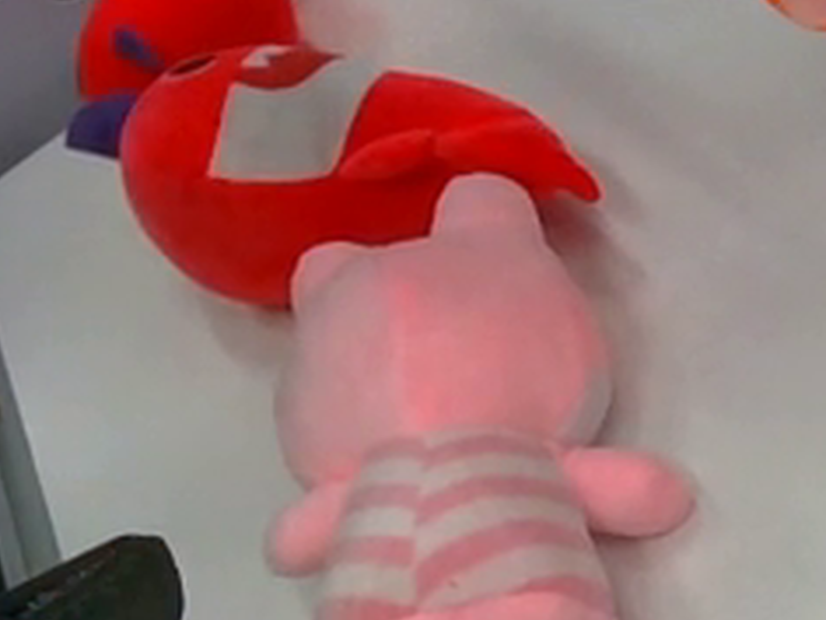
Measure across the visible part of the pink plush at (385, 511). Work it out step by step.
Actual size ≈ 10.7 cm
Endpoints: (270, 549), (590, 445)
Size in the image = √((590 - 270)² + (549 - 445)²) = 336 px
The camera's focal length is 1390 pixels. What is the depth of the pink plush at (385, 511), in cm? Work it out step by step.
Distance = focal length × actual size / size in the image = 1390 × 10.7 / 336 = 44.3 cm
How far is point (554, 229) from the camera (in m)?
0.558
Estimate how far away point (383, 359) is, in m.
0.436
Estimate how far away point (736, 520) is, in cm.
43.9
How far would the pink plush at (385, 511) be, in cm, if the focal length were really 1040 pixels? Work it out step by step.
Distance = focal length × actual size / size in the image = 1040 × 10.7 / 336 = 33.1 cm
